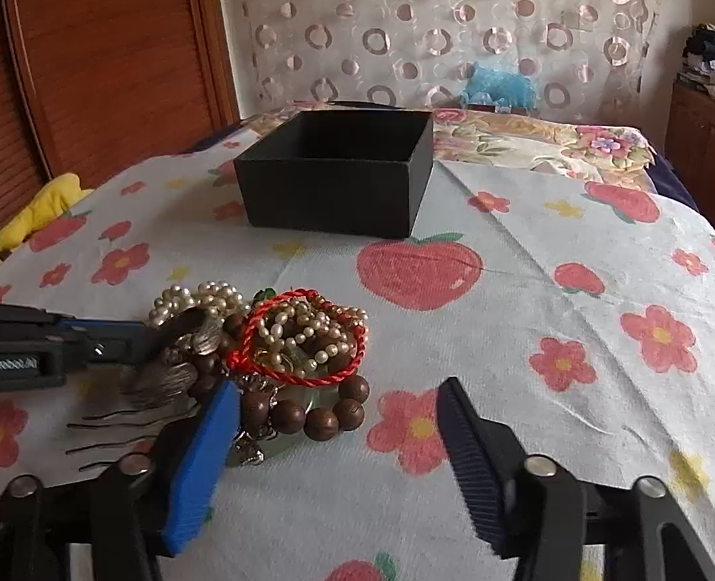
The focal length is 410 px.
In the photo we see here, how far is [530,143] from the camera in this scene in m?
1.125

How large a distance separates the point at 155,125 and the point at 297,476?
1208 mm

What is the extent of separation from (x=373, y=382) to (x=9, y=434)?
0.700ft

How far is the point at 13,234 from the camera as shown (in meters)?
0.483

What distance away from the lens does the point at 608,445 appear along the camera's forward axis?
0.145 m

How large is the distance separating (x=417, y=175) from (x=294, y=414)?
19.7cm

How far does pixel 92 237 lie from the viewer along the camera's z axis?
1.063 ft

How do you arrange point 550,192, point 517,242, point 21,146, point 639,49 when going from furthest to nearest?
1. point 639,49
2. point 21,146
3. point 550,192
4. point 517,242

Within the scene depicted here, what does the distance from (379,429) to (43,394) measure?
19.7 cm

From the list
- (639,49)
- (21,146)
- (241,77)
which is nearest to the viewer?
(21,146)

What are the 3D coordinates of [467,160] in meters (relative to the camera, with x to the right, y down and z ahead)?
(0.309, -0.360, 1.057)

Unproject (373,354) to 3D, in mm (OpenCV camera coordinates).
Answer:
(8, 32, 199)

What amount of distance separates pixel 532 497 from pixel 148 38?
1319 mm

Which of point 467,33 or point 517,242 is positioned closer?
point 517,242

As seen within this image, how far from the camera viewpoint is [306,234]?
29.0cm

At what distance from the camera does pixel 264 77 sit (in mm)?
2087

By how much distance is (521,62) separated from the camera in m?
1.690

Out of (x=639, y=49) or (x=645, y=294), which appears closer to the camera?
(x=645, y=294)

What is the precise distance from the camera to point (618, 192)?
1.039ft

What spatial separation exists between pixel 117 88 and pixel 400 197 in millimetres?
1035

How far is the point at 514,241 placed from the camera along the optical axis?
0.264m

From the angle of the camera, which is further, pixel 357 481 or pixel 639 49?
pixel 639 49

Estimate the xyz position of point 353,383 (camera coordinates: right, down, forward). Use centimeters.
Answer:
(-0.2, 4.0, 17.2)
